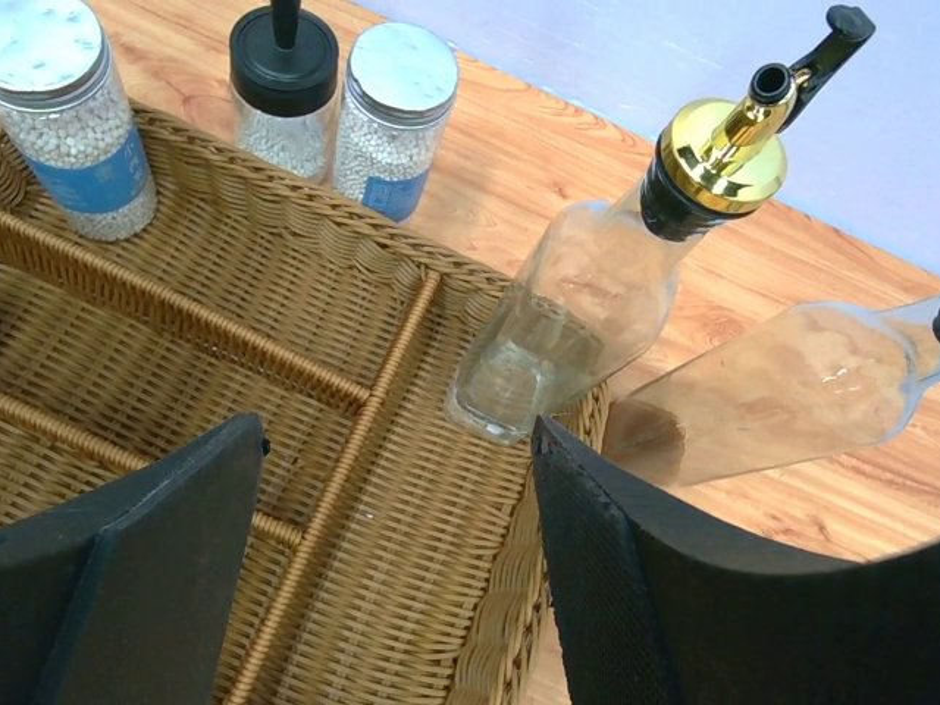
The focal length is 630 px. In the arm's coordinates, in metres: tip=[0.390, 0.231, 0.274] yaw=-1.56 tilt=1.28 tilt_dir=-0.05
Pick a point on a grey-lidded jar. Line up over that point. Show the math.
Grey-lidded jar: pixel (34, 44)
Spot straight below the gripper: (329, 539)
Gap right in the picture ≈ -0.145 m
Gap up in the picture ≈ 0.184 m
Picture right, in the arm's axes = (cos(yaw), sin(yaw)) = (cos(-1.56), sin(-1.56)) = (0.011, -1.000)
Picture up, in the arm's axes = (-sin(yaw), cos(yaw)) = (1.000, 0.011)
Move = gap right · picture right + gap up · picture up = -0.145 · (0.011, -1.000) + 0.184 · (1.000, 0.011) = (0.182, 0.147) m
Target = tip + move = (0.390, 0.231) + (0.182, 0.147) = (0.572, 0.378) m
Length of the move = √(0.182² + 0.147²) = 0.234 m
Lined up to begin with (within 0.02 m)? 0.234 ≥ 0.02, so no
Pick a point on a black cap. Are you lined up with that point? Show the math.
Black cap: pixel (285, 44)
Spot straight below the gripper: (329, 539)
Gap right in the picture ≈ -0.045 m
Gap up in the picture ≈ 0.252 m
Picture right, in the arm's axes = (cos(yaw), sin(yaw)) = (cos(-1.56), sin(-1.56)) = (0.011, -1.000)
Picture up, in the arm's axes = (-sin(yaw), cos(yaw)) = (1.000, 0.011)
Move = gap right · picture right + gap up · picture up = -0.045 · (0.011, -1.000) + 0.252 · (1.000, 0.011) = (0.252, 0.048) m
Target = tip + move = (0.390, 0.231) + (0.252, 0.048) = (0.642, 0.279) m
Length of the move = √(0.252² + 0.048²) = 0.257 m
Lined up (within 0.02 m)? 0.257 ≥ 0.02, so no
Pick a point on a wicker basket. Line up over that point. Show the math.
Wicker basket: pixel (276, 307)
Spot straight below the gripper: (329, 539)
Gap right in the picture ≈ -0.040 m
Gap up in the picture ≈ 0.146 m
Picture right, in the arm's axes = (cos(yaw), sin(yaw)) = (cos(-1.56), sin(-1.56)) = (0.011, -1.000)
Picture up, in the arm's axes = (-sin(yaw), cos(yaw)) = (1.000, 0.011)
Move = gap right · picture right + gap up · picture up = -0.040 · (0.011, -1.000) + 0.146 · (1.000, 0.011) = (0.146, 0.042) m
Target = tip + move = (0.390, 0.231) + (0.146, 0.042) = (0.536, 0.273) m
Length of the move = √(0.146² + 0.042²) = 0.152 m
Lined up to begin with (within 0.02 m)? 0.152 ≥ 0.02, so no
